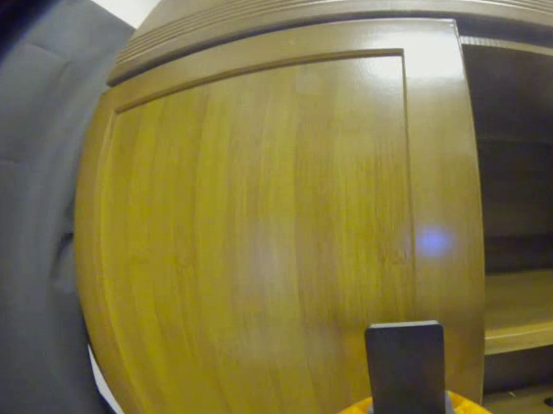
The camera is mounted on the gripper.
Quick one: depth of point [173, 345]? I need it in metres. Number only.
=> 0.18
Please give distance of point [526, 253] from point [346, 151]. I need it in metres. Number only.
=> 0.44
Need the camera-distance difference: point [526, 215] minus point [346, 151]. I need it in metres. Number only.
=> 0.23
What's the distance from my viewpoint to point [477, 51]? I need it in metres. Number only.
=> 0.17
Camera distance of point [526, 253]? I need it in metres. Number only.
=> 0.38
What is the distance between the camera and point [300, 374]? I need it in metres. Number only.
=> 0.15
